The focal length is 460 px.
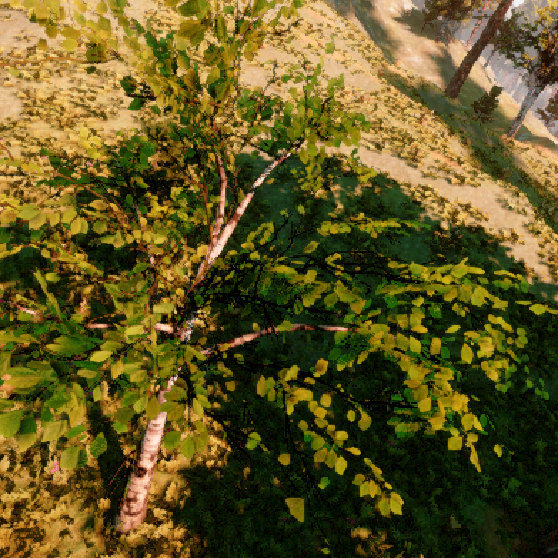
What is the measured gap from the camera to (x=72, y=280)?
33.6ft

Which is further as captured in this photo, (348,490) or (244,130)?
(244,130)

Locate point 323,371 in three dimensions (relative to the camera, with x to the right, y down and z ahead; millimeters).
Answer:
(485, 942, 4976)

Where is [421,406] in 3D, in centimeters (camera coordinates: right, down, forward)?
(140, 120, 456)

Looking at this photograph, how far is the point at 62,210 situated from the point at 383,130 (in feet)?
37.3

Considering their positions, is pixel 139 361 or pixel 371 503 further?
pixel 371 503

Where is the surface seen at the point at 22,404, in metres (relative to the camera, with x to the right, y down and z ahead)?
(-4.19, 1.98, 8.09)

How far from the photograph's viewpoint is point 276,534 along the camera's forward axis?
7.72 meters

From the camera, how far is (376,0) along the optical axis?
137ft

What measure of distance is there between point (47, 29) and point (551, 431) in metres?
11.7

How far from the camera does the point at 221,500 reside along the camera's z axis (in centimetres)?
795

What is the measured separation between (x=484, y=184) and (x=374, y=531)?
12.2m

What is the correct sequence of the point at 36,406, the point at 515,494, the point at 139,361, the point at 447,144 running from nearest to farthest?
the point at 139,361, the point at 36,406, the point at 515,494, the point at 447,144

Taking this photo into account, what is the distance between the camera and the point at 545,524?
8.66 meters

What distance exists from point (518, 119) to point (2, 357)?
34748 millimetres

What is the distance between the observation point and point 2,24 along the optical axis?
628 inches

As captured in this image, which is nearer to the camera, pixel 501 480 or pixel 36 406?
pixel 36 406

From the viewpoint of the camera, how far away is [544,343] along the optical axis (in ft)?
38.6

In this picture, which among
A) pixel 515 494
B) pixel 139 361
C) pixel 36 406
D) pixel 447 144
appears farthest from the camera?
pixel 447 144

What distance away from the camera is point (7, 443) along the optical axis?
782cm

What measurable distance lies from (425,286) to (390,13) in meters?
48.6

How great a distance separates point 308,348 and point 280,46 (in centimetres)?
1536

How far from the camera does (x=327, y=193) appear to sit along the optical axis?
14.3 m
